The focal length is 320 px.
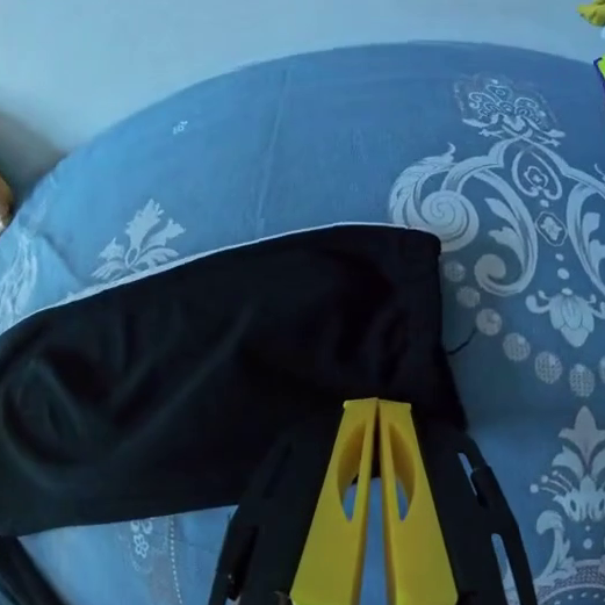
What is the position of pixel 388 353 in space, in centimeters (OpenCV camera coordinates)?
(4.5, 2.6, 16.8)

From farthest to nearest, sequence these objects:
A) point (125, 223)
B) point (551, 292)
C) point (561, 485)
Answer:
point (125, 223)
point (551, 292)
point (561, 485)

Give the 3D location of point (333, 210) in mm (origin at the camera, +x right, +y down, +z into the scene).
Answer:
(20, -65, 234)

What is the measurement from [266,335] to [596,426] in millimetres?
198

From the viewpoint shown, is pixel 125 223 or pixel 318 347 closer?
pixel 318 347

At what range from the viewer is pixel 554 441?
12.1 cm

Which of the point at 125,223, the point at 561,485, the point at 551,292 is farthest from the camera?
the point at 125,223

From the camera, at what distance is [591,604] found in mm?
68

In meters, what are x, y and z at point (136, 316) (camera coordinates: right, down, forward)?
(-0.133, 0.003, 0.253)

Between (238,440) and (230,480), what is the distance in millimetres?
25

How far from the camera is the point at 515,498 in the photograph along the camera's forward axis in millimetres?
115

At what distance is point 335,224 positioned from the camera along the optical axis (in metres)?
0.220

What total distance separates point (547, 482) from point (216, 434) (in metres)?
0.190

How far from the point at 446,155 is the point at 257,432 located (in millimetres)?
235

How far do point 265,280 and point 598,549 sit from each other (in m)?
0.255

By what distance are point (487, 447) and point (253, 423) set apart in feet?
0.427

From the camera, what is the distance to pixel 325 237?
0.701 ft

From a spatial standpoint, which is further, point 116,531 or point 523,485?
point 116,531

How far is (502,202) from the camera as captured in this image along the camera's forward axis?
0.644 ft

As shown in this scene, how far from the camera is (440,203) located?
0.686 feet

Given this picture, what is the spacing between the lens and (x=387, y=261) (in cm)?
19.2

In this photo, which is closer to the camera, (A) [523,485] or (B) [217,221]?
(A) [523,485]

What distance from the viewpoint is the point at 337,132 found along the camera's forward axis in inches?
10.76
